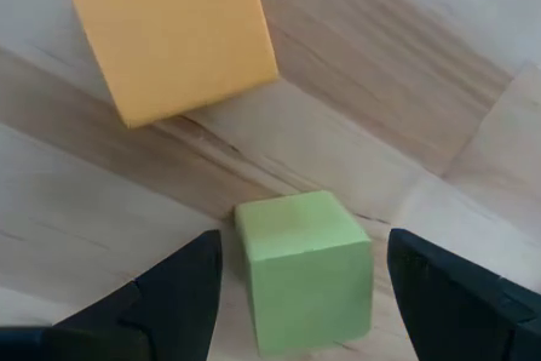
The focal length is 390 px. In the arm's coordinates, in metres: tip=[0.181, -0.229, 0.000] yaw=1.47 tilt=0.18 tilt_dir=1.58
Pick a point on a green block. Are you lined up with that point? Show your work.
Green block: at (304, 268)
Spot straight below the gripper: (311, 246)
Offset right in the image ≈ -0.006 m
Offset up in the image ≈ 0.004 m
Image right, in the arm's axes = (cos(yaw), sin(yaw)) = (cos(1.47), sin(1.47)) = (0.101, 0.995)
Image up, in the arm's axes = (-sin(yaw), cos(yaw)) = (-0.995, 0.101)
Move = offset right · image right + offset up · image up = -0.006 · (0.101, 0.995) + 0.004 · (-0.995, 0.101) = (-0.005, -0.006) m
Target = tip + move = (0.181, -0.229) + (-0.005, -0.006) = (0.176, -0.235) m
Length of the move = √((-0.005)² + (-0.006)²) = 0.008 m
Lined up (within 0.02 m)? 0.008 < 0.02, so yes
